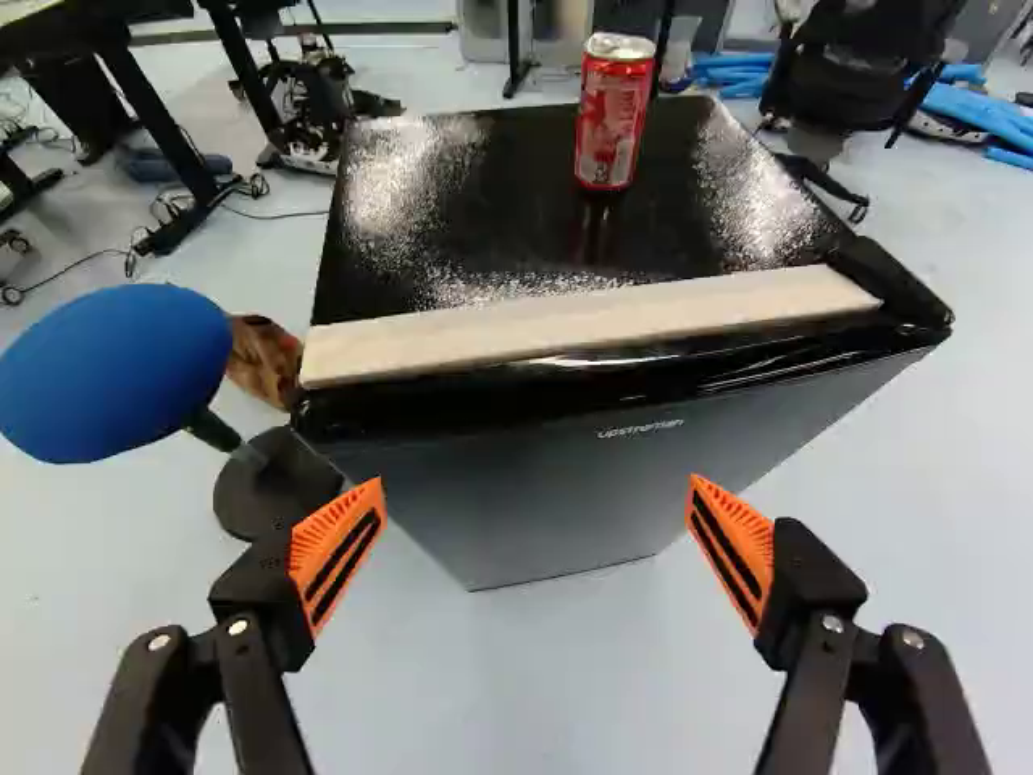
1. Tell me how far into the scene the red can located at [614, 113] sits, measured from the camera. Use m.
0.32 m.
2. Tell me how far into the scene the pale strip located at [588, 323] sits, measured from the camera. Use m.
0.28 m.
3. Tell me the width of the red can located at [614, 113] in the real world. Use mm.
56 mm.
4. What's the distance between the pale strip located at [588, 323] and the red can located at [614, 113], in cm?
19 cm.
